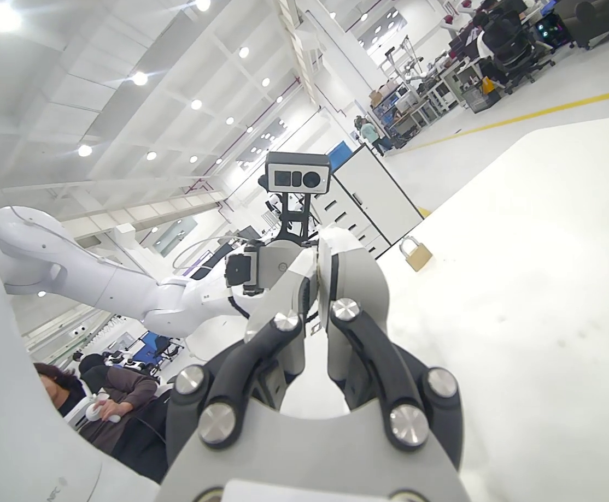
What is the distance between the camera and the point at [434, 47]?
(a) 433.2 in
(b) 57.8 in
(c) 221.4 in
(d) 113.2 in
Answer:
c
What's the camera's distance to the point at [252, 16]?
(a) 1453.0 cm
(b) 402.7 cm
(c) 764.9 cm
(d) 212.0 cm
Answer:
b
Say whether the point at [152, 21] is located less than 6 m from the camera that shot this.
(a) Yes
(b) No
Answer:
a
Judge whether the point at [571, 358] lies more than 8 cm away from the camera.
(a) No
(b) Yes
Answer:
b
